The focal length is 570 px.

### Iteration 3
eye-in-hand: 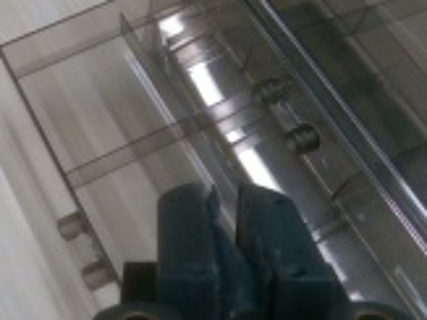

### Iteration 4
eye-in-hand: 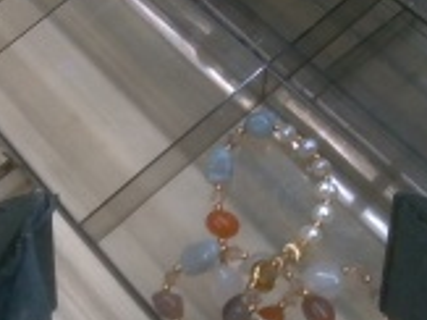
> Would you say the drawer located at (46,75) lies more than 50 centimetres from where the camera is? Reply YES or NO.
NO
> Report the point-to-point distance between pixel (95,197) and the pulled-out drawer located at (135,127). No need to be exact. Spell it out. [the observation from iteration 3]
five centimetres
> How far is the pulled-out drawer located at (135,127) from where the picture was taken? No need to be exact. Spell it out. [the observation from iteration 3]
thirty-two centimetres
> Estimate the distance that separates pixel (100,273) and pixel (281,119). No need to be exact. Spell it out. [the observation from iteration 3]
ten centimetres
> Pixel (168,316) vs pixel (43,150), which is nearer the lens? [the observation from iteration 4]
pixel (168,316)
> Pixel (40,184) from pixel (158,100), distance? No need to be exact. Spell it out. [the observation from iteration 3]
nine centimetres
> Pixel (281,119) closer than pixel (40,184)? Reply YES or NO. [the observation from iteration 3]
YES
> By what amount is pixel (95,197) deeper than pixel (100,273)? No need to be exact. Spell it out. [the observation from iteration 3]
seven centimetres
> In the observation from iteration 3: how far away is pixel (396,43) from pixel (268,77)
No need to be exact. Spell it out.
six centimetres
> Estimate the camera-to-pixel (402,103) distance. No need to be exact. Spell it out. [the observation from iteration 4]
twenty-two centimetres
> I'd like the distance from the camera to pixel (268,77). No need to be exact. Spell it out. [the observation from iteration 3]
twenty-five centimetres
